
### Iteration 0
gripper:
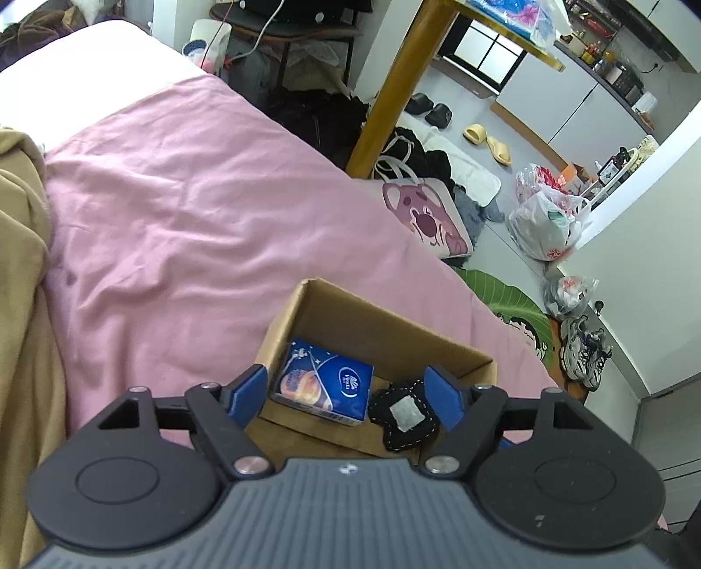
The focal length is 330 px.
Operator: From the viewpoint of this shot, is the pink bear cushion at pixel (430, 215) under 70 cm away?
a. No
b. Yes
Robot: a.

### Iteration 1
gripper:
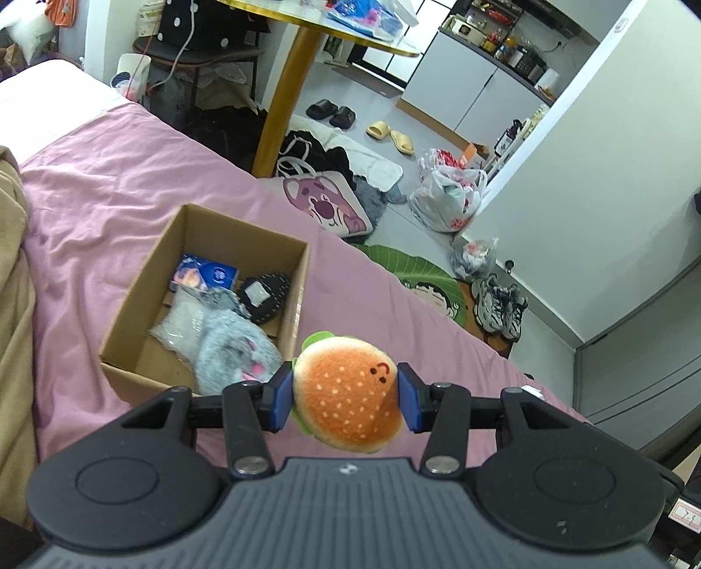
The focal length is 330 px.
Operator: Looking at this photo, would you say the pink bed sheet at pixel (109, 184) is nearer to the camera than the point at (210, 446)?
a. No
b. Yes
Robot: a.
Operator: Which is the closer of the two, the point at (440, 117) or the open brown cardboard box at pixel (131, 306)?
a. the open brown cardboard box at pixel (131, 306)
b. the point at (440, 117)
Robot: a.
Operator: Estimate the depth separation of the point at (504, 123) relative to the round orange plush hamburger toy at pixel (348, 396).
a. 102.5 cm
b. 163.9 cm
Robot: b.
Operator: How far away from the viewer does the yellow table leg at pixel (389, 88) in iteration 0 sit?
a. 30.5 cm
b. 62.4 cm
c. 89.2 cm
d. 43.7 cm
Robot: b.
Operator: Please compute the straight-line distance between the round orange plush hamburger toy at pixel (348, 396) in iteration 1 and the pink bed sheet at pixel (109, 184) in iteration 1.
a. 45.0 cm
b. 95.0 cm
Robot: a.
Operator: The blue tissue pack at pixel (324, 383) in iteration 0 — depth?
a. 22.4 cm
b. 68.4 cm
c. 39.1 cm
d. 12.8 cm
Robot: a.
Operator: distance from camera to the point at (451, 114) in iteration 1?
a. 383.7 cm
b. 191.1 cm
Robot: b.
